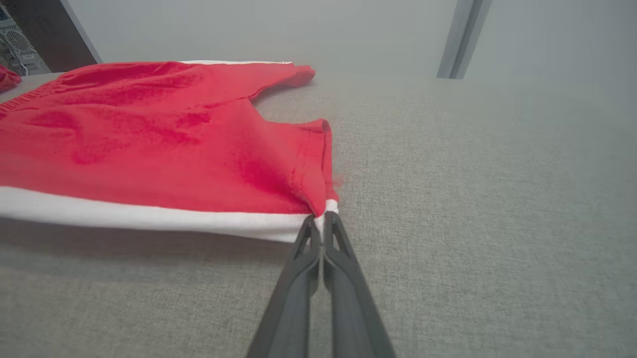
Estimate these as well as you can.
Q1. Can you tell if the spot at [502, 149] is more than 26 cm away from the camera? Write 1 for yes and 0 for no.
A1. 0

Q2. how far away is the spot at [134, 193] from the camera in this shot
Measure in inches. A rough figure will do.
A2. 6

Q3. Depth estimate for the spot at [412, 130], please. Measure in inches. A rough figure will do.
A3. 8

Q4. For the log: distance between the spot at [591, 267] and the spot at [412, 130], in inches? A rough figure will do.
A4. 6

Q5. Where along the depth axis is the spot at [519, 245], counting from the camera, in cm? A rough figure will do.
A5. 14

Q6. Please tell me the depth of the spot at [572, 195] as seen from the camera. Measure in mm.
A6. 162

